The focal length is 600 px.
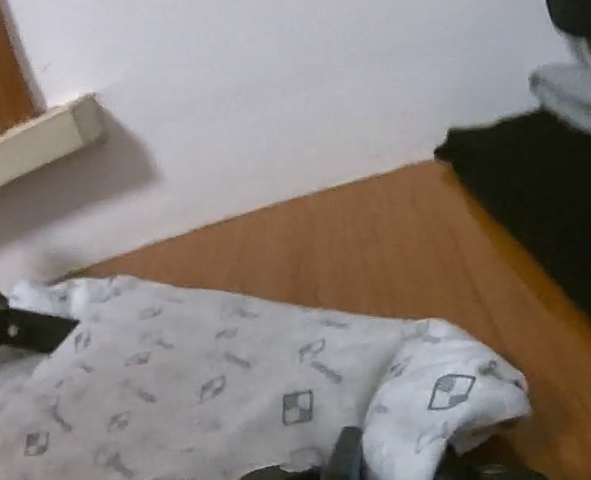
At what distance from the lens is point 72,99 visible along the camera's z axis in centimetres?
36.9

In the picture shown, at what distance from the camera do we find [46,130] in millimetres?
343

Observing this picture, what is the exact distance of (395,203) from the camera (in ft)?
1.12

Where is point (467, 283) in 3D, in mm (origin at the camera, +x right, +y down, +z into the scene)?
(73, 18, 248)

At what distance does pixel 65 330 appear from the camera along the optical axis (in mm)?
272

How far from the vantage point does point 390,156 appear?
38.7cm

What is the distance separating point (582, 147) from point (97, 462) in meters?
0.26

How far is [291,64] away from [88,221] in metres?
0.18

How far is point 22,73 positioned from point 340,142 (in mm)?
217

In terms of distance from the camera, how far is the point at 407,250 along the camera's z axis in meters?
0.29

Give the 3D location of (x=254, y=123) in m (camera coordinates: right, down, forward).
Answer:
(-0.028, -0.074, 0.381)

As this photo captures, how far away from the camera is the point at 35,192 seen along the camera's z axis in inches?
15.70

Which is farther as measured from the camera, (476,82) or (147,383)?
(476,82)

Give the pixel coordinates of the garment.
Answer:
(142, 390)

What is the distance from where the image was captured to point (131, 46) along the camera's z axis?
1.177 ft

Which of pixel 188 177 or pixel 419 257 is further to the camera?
pixel 188 177

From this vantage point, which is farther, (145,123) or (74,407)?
(145,123)

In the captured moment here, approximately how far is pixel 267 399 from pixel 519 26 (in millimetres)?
295
